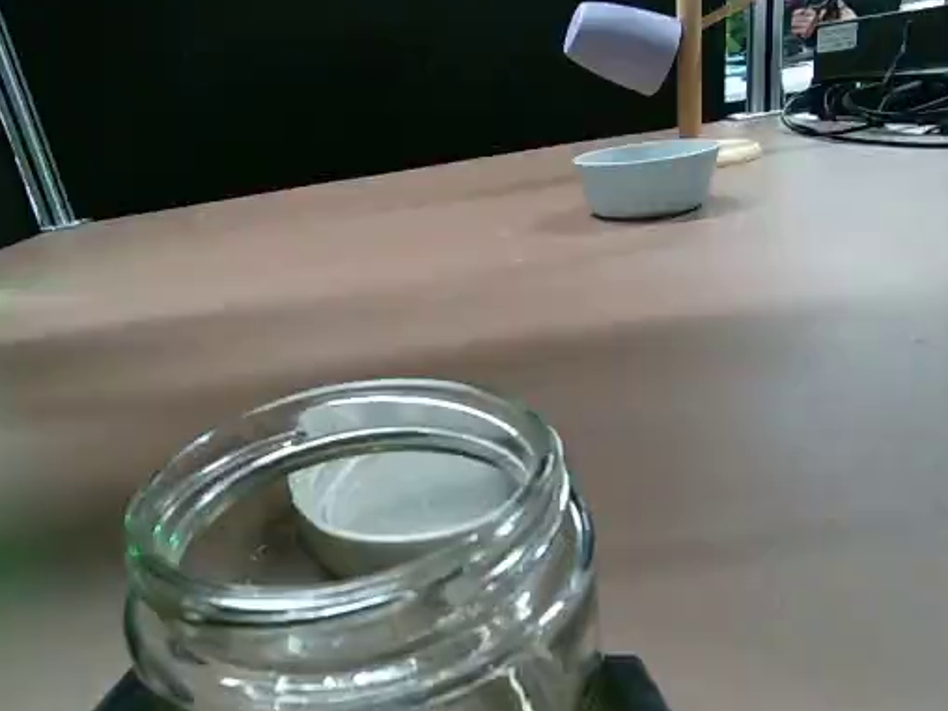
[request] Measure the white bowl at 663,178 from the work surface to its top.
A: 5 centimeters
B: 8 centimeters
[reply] A
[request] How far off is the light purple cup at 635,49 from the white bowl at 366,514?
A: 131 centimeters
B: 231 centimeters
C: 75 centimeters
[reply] C
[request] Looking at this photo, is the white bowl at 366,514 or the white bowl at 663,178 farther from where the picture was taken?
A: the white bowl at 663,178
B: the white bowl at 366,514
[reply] A
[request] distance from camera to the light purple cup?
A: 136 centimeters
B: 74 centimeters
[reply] B
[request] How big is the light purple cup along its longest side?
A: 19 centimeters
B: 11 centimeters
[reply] B
